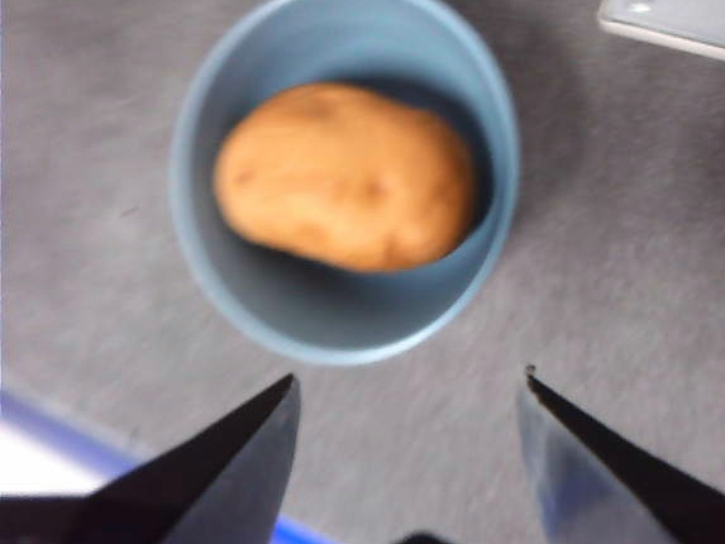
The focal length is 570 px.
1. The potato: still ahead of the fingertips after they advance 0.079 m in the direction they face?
no
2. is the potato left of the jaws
yes
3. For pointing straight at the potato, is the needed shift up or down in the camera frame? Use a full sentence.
Pointing the TCP at the potato means moving it in the image up.
